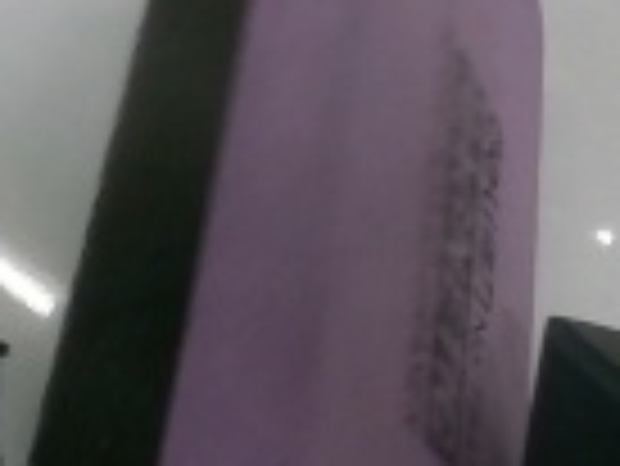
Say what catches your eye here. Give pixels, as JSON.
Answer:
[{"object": "purple-faced eraser", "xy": [319, 314]}]

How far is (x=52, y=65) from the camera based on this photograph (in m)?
0.145

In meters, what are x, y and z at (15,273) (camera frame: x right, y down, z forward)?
(-0.039, 0.005, 0.128)

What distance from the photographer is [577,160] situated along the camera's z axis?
165mm

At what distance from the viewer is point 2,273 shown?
5.01 inches

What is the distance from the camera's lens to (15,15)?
147mm

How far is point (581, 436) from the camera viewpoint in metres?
0.092

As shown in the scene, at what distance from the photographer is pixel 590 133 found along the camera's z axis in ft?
0.554

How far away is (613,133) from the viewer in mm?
170

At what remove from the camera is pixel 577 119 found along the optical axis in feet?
0.555
